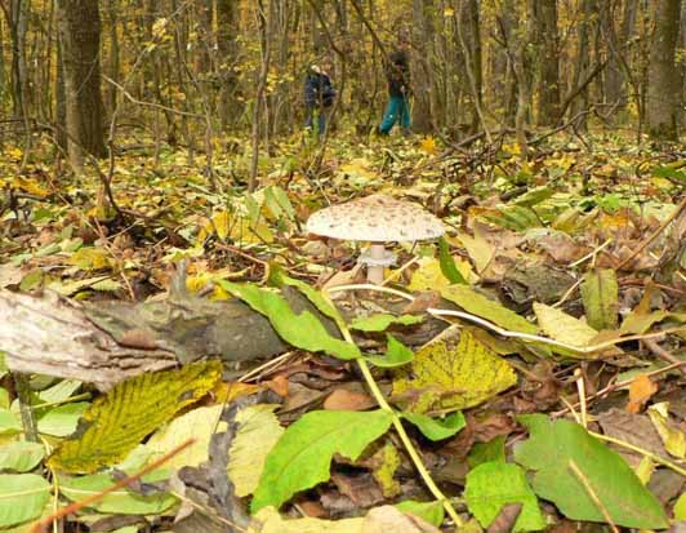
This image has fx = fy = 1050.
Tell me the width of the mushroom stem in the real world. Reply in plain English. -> Around 1.5 cm across.
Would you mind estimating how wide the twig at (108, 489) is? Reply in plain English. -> Maybe 0.3 cm.
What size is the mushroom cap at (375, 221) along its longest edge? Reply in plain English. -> Around 14.0 cm long.
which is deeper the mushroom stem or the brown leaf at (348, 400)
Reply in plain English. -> the mushroom stem
